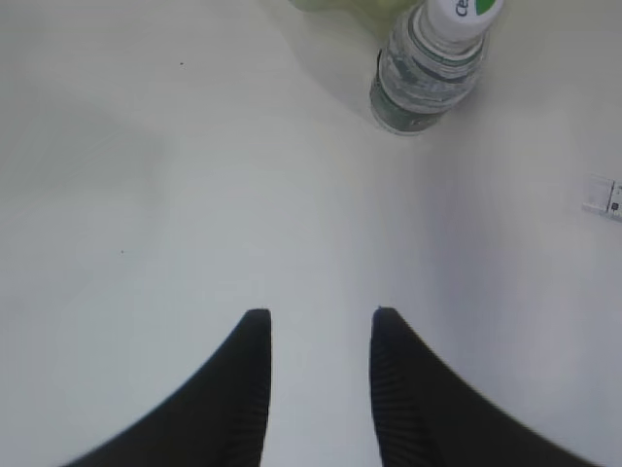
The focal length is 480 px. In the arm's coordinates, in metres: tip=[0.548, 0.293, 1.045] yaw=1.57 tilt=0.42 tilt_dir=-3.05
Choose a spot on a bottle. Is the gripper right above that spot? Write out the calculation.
Bottle: at (431, 60)
Where the gripper would land: (328, 276)
Gap right in the image ~ 0.054 m
Gap up in the image ~ 0.125 m
Image right, in the arm's axes = (cos(yaw), sin(yaw)) = (cos(1.57), sin(1.57)) = (0.001, 1.000)
Image up, in the arm's axes = (-sin(yaw), cos(yaw)) = (-1.000, 0.001)
Move = gap right * image right + gap up * image up = 0.054 * (0.001, 1.000) + 0.125 * (-1.000, 0.001) = (-0.125, 0.054) m
Goal = tip + move = (0.548, 0.293) + (-0.125, 0.054) = (0.423, 0.347) m
Distance to move = sqrt((-0.125)**2 + 0.054**2) = 0.136 m
Lined up (within 0.02 m)? 0.136 >= 0.02, so no
